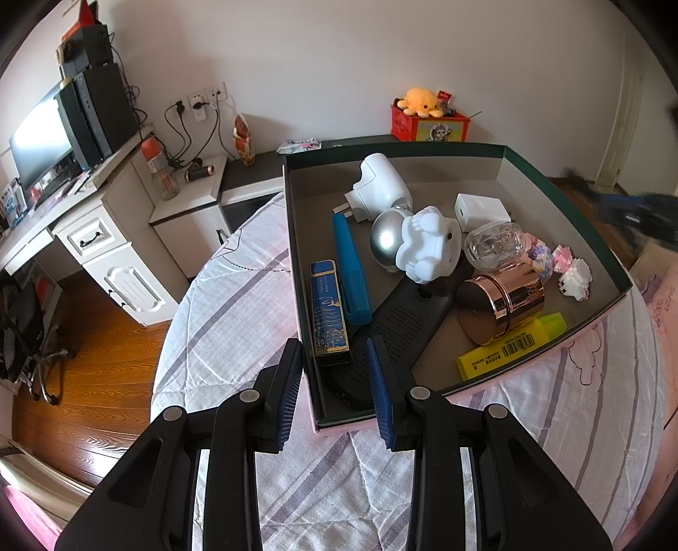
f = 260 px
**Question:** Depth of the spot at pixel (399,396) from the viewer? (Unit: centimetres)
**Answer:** 7.6 centimetres

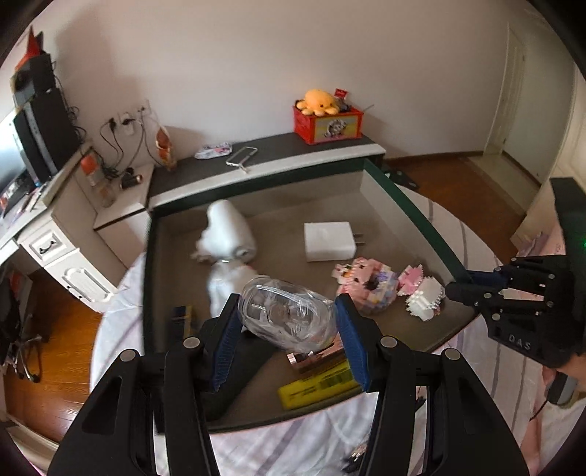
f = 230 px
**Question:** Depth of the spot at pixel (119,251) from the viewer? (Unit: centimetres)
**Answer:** 87.6 centimetres

